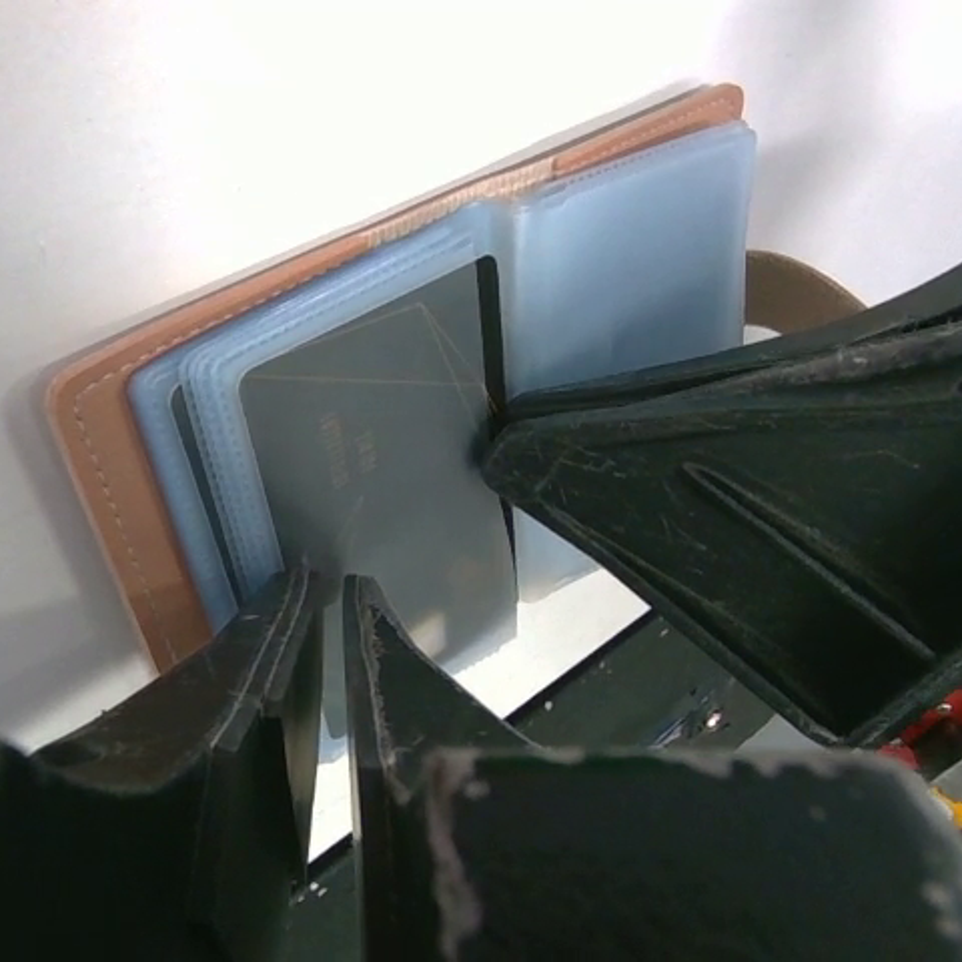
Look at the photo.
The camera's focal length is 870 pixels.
> Is the black card at pixel (371, 405) beyond where the jaws end up after a 0.06 m advance along their pointing direction? Return JSON.
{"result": false}
> Estimate how far the black card at pixel (371, 405) sits to the left or right of the gripper tips. Answer in m. Return JSON. Count left as positive.
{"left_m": -0.007}
